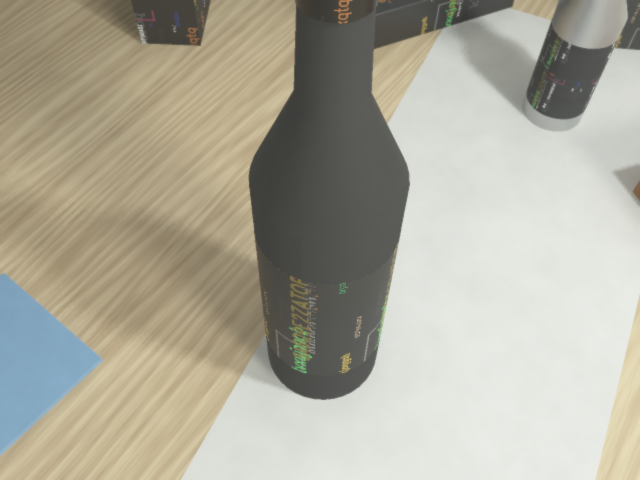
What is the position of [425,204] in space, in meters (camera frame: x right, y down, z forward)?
(0.085, -0.029, 0.546)

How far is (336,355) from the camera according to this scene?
0.396 m

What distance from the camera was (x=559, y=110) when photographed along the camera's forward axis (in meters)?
0.573

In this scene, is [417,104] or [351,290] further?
[417,104]

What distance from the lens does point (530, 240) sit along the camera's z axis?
1.731 feet

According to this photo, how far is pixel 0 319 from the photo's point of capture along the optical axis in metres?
0.478

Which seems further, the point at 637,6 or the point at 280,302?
the point at 637,6

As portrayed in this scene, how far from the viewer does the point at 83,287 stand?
49.8 cm

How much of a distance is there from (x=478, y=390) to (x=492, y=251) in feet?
0.378

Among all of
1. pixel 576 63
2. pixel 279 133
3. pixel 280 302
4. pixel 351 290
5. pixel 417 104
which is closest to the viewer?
pixel 279 133

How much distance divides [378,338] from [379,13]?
0.332 metres

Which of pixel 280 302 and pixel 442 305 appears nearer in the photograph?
pixel 280 302

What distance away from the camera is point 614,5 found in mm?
497

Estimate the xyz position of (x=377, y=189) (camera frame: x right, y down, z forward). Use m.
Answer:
(0.025, -0.022, 0.293)

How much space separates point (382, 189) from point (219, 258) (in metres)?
0.245

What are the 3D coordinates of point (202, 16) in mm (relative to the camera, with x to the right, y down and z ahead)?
(-113, -214, 652)

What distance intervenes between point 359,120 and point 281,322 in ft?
0.485

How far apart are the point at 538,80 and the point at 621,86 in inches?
4.41

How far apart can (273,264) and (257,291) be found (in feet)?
0.551

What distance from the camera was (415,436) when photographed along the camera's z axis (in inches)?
17.27

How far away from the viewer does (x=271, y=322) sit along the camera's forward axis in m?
0.396

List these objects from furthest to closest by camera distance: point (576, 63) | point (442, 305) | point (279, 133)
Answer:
point (576, 63), point (442, 305), point (279, 133)

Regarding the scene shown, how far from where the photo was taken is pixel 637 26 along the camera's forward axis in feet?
2.081
